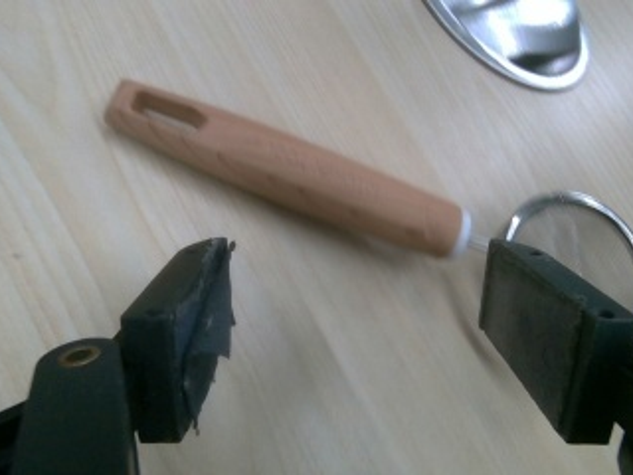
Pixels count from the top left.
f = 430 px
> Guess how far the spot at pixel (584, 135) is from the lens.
approx. 251 mm
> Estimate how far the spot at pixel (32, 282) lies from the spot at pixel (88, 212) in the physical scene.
approx. 25 mm
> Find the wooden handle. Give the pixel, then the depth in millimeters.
(295, 179), 143 mm
